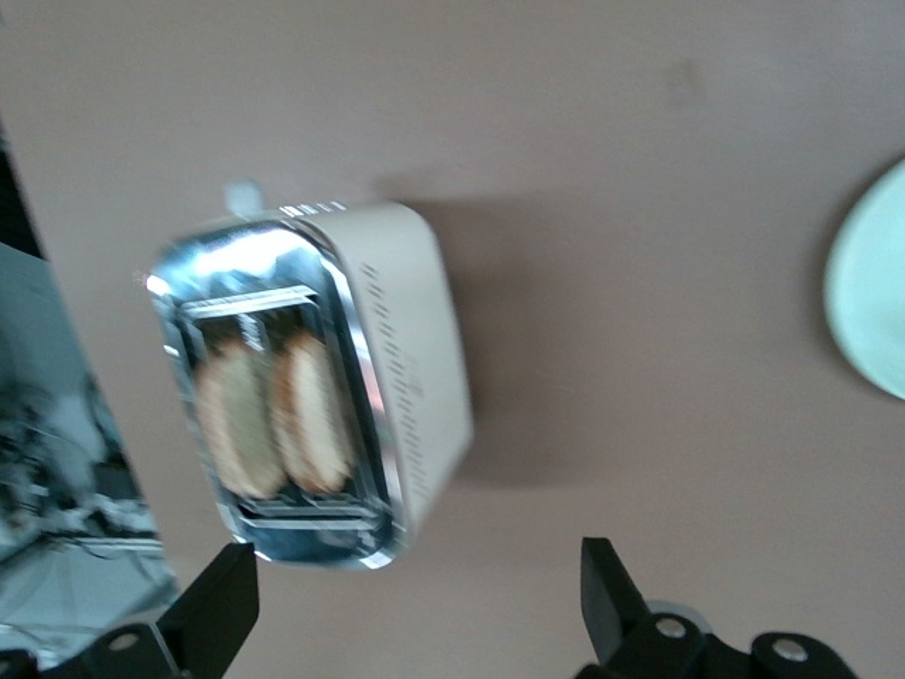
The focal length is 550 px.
1. Judging by the camera image, is 'the gripper is not to the left of the toaster' false or true?
[A] false [B] true
B
2. If the gripper's lateral error is its position minus the toaster's, with leftward positive in the camera view, is that error positive or negative?
[A] positive [B] negative
B
